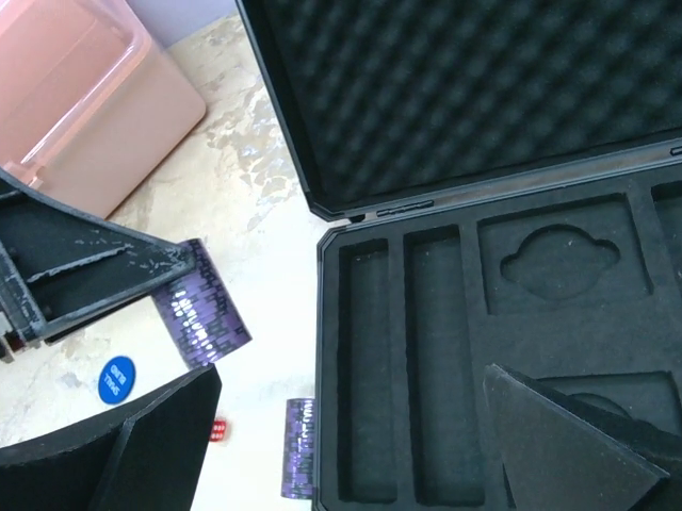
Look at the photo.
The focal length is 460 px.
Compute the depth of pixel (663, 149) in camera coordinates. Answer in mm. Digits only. 268
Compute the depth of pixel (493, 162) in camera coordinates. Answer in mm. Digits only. 317
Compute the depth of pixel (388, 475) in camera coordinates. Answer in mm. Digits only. 298
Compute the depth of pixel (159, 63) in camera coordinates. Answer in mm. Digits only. 480
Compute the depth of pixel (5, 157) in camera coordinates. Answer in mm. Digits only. 461
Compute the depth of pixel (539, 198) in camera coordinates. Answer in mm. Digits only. 294
